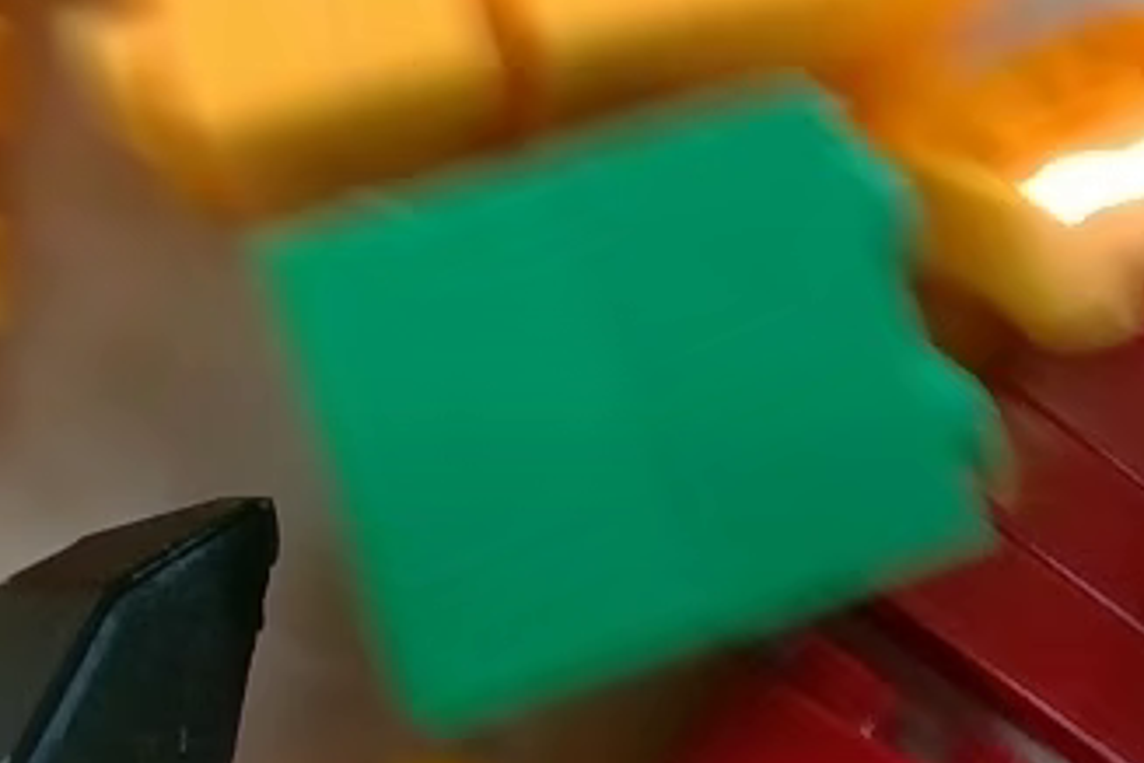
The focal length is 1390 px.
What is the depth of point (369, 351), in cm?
8.4
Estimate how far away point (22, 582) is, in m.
0.077
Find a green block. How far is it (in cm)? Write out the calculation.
Position in the image: (641, 414)
Edge pixels: (336, 492), (911, 303)
Size in the image = √((911 - 336)² + (492 - 303)²) = 605 px
Actual size ≈ 3.7 cm
Depth = focal length × actual size / size in the image = 1390 × 3.7 / 605 = 8.5 cm
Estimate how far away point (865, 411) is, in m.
0.086
